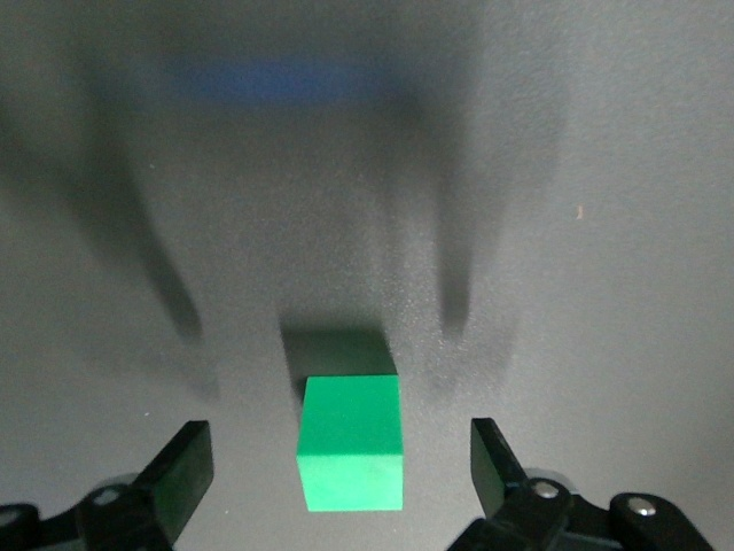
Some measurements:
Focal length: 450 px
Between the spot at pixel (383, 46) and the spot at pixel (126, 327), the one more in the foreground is the spot at pixel (383, 46).
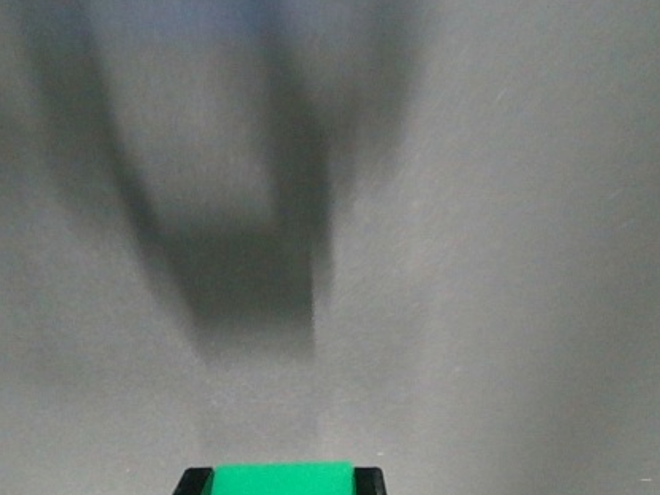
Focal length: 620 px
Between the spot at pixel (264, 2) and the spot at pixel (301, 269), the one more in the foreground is the spot at pixel (264, 2).
